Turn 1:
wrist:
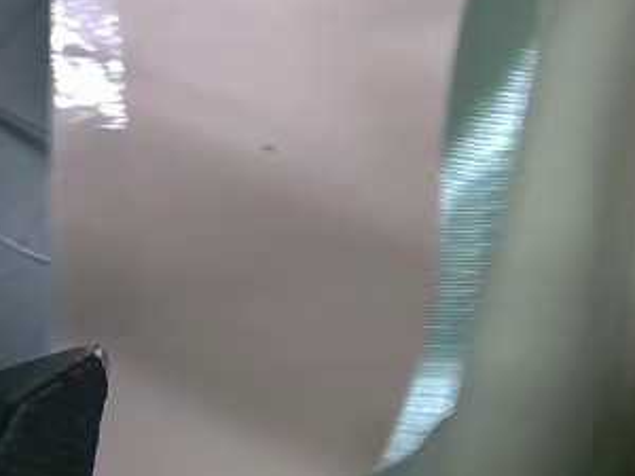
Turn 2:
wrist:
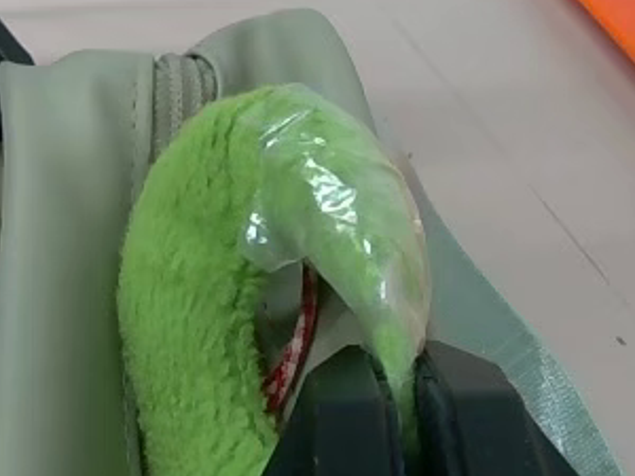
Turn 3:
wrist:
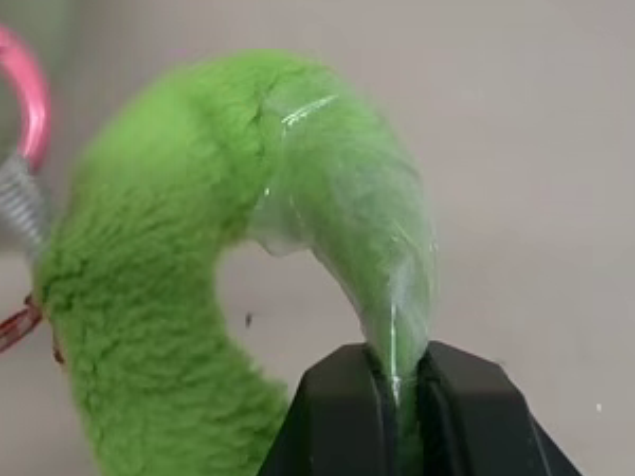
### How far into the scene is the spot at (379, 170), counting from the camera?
4.1 inches.

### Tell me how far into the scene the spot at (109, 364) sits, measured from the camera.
4.2 inches.

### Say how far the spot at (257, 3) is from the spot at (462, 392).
11.2 inches.

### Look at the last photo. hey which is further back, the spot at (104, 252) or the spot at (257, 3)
The spot at (257, 3).

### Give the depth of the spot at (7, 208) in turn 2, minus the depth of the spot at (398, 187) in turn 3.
1.1 inches.

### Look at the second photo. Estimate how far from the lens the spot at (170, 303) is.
4.4 inches.

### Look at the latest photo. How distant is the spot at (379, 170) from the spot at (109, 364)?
1.7 inches.

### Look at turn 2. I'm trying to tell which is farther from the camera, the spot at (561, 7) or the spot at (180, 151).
The spot at (561, 7).

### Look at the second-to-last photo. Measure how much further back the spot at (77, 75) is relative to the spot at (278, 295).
1.5 inches.

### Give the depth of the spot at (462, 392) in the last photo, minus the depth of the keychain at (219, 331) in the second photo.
-1.2 inches.

